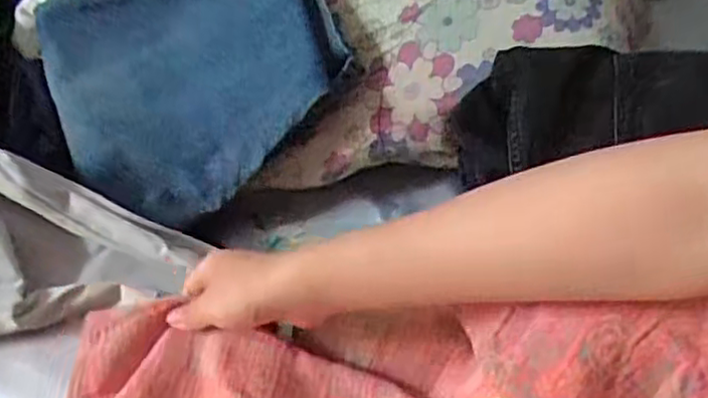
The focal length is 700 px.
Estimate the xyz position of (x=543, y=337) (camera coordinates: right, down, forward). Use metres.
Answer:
(0.098, 0.071, 0.352)

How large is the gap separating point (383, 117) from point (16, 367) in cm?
32.1

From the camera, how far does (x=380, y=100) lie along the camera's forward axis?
1.873 ft

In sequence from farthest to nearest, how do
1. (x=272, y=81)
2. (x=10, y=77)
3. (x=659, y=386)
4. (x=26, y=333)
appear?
(x=10, y=77) > (x=272, y=81) > (x=26, y=333) > (x=659, y=386)

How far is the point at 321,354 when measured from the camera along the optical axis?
17.68 inches

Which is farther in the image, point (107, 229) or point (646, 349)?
point (107, 229)

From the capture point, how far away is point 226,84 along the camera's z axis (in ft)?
1.99

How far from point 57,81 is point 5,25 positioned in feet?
0.45

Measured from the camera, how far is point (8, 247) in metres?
0.55

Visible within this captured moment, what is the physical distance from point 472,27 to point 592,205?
305 millimetres

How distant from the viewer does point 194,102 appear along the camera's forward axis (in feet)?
2.00

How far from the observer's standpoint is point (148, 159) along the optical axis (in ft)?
1.98

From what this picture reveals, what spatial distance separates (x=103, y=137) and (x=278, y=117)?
0.15 metres

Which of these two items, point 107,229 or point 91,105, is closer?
point 107,229

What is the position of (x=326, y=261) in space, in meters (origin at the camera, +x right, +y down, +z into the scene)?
(-0.014, 0.034, 0.376)

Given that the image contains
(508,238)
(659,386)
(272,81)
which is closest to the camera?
(508,238)

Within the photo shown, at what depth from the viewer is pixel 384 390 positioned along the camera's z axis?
1.403ft

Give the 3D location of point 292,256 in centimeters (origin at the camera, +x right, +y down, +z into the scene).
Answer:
(-3.4, 3.3, 39.9)

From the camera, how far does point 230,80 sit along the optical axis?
1.986ft

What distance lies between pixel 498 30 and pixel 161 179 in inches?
11.85

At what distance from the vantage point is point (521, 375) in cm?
35.0

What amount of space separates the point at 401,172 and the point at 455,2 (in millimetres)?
147

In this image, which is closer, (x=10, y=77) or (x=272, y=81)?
(x=272, y=81)
